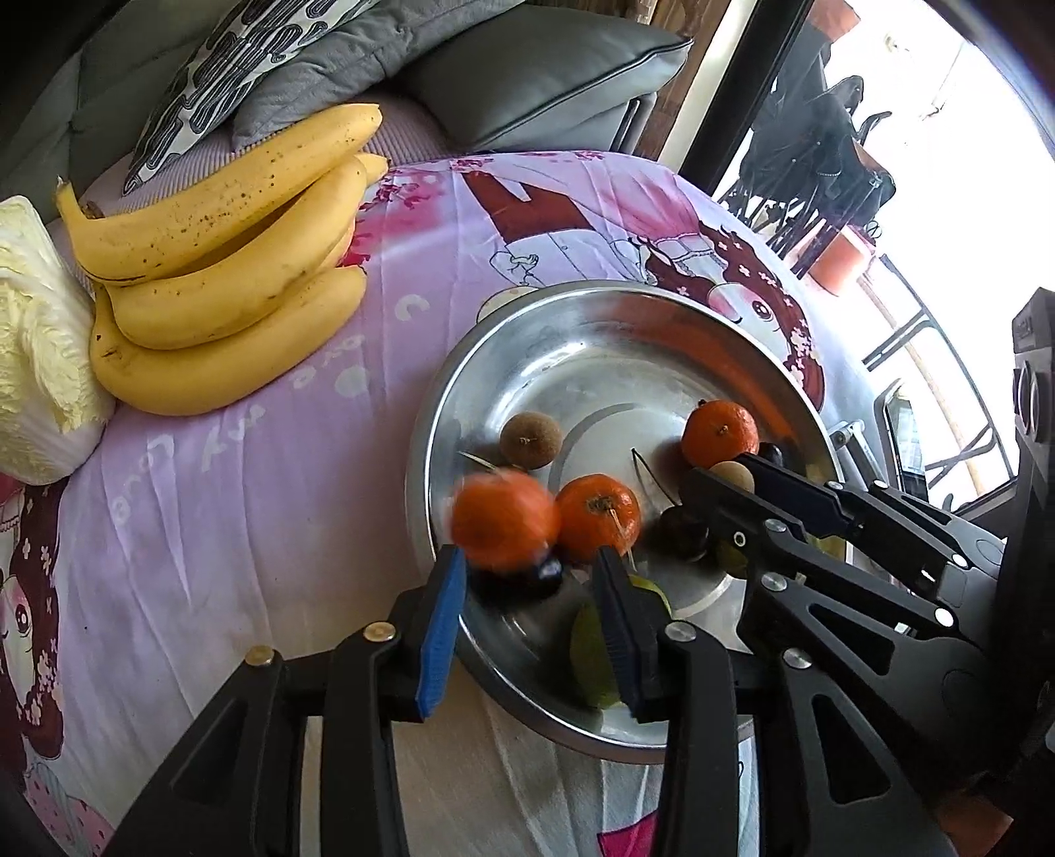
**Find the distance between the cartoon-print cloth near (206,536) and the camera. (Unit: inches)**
5.6 in

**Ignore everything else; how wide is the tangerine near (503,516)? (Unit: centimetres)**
3.8 cm

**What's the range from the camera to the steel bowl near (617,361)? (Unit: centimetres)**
22.2 cm

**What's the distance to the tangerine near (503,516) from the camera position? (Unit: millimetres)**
128 mm

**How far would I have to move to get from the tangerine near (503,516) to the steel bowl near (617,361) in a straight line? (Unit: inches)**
5.2 in

